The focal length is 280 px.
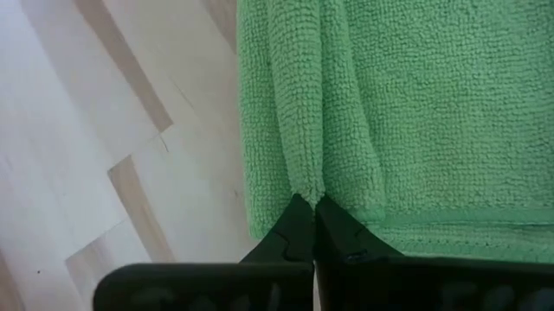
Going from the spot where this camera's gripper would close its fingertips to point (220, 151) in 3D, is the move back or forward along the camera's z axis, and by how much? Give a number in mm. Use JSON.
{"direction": "forward", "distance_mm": 24}

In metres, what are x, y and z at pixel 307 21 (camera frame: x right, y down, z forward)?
(0.012, -0.053, 0.110)

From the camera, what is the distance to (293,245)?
0.065 m

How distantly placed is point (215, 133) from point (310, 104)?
4.9cm

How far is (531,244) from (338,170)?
0.254 feet

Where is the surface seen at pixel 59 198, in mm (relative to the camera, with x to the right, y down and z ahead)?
(-115, 22, 147)

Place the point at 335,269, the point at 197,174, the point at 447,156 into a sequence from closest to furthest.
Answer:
1. the point at 335,269
2. the point at 447,156
3. the point at 197,174

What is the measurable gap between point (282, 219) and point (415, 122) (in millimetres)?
75

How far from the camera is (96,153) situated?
0.473ft

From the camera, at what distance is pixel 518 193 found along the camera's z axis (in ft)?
0.351

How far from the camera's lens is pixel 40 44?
15.4 centimetres

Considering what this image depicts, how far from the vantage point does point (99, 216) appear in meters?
0.142

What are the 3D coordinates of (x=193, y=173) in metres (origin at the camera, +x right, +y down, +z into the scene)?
(-0.040, 0.008, 0.135)

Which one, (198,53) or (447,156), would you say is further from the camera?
(198,53)

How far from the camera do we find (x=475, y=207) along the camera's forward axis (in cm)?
10.9

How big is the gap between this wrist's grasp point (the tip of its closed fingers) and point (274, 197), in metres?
0.014

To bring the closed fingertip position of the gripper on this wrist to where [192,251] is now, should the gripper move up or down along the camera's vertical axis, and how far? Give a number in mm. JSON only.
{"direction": "down", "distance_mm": 27}

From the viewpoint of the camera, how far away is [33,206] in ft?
0.489

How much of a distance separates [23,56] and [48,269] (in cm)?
11.7

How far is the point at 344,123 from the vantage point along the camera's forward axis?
113 mm

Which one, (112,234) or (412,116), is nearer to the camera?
(412,116)

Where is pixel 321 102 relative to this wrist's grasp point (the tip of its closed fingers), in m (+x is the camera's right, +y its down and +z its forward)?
(0.007, -0.040, 0.003)

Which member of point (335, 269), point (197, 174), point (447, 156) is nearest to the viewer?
point (335, 269)

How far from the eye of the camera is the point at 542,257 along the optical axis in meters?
0.104

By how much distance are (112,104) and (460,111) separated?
16.3 centimetres

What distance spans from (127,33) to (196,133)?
66mm

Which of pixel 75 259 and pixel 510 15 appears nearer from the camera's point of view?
pixel 510 15
